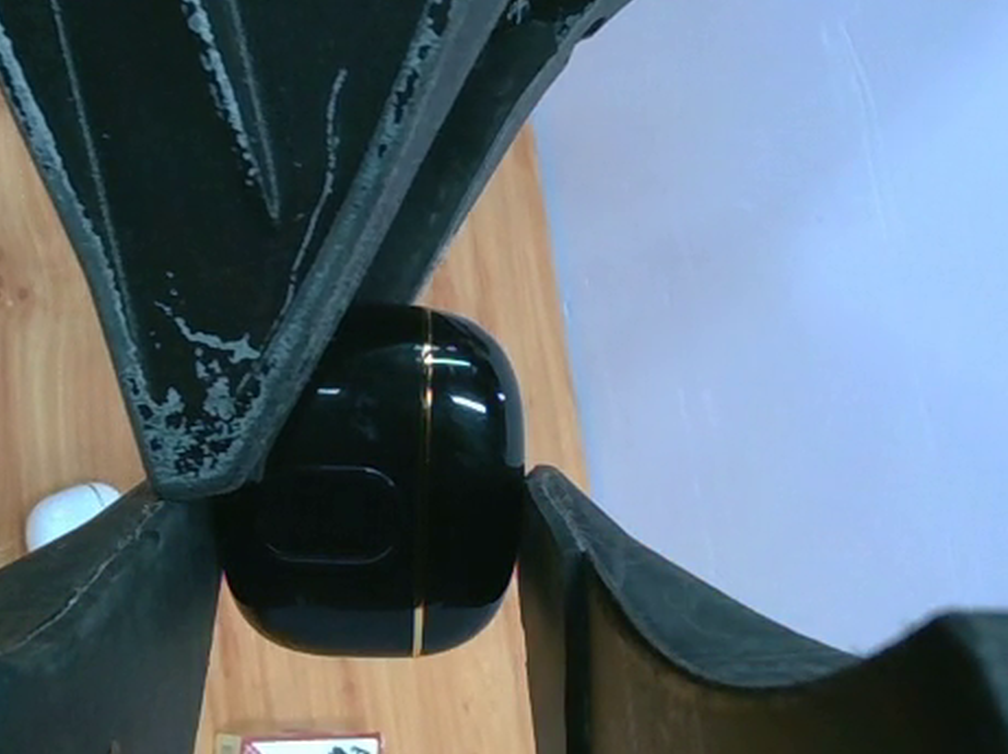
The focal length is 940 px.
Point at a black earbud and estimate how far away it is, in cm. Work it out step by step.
Location: (366, 538)
Edge pixels: (370, 307), (370, 654)
Apparent size = 654 - 307 = 347 px
Actual size: about 5.0 cm
Depth = focal length * actual size / apparent size = 940 * 5.0 / 347 = 13.5 cm
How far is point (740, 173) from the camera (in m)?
0.635
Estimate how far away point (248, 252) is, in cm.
10.6
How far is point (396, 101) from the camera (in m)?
0.099
